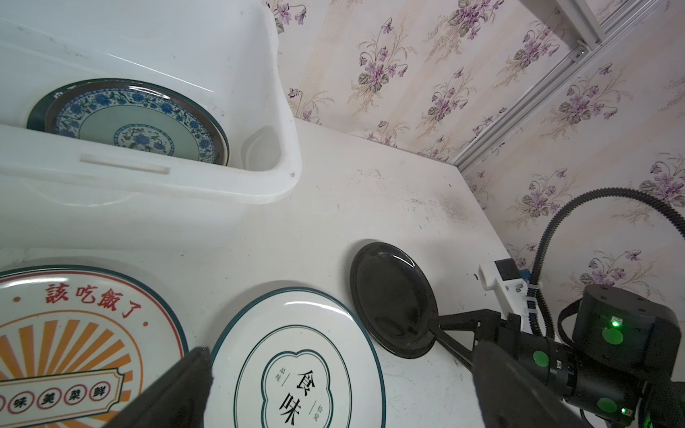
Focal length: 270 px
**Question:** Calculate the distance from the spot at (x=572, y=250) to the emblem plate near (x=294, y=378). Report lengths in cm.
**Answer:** Approximately 69.7 cm.

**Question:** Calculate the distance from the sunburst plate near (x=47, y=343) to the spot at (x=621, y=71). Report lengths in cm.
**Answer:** Approximately 97.3 cm.

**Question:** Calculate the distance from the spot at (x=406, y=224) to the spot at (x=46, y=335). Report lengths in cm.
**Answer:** Approximately 45.9 cm.

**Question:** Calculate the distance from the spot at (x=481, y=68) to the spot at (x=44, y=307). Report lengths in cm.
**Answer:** Approximately 76.7 cm.

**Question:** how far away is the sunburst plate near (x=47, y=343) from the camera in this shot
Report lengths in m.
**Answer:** The depth is 0.195 m.

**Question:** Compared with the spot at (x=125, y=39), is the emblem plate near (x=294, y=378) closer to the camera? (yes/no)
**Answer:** yes

